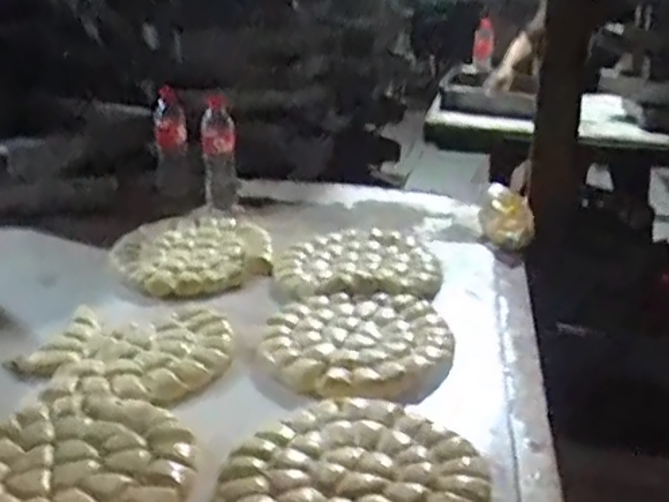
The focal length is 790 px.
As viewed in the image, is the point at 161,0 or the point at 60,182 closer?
the point at 60,182

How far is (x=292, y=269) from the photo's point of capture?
1.317m

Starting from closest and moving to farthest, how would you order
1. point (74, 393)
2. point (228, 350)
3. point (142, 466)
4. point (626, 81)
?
point (142, 466) → point (74, 393) → point (228, 350) → point (626, 81)

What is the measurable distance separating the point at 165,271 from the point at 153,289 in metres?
0.046

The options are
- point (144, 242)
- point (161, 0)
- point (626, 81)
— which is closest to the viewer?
point (144, 242)

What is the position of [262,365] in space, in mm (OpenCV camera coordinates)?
(-95, 151, 1043)

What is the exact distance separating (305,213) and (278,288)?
486 millimetres

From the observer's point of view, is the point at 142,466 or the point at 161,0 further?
the point at 161,0

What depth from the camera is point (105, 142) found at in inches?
63.94

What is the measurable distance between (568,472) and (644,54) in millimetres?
1158

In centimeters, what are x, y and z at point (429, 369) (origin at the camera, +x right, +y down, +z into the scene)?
(12.1, 15.1, 100.3)

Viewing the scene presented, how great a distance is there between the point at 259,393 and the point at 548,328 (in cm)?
178.5

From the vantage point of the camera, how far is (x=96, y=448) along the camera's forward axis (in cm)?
84.3

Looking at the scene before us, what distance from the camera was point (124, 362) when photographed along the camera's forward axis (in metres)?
1.027

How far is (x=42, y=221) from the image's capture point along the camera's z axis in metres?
1.490

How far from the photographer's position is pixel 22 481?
2.630 feet

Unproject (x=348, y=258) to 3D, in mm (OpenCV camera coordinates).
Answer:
(24, 13, 1344)

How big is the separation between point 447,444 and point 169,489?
0.976 feet

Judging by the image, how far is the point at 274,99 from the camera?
1786mm

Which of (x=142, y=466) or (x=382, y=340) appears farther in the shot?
(x=382, y=340)

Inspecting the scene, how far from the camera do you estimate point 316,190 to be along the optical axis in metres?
1.707

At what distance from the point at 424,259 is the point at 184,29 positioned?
789 millimetres

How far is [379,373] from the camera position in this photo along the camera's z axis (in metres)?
1.000
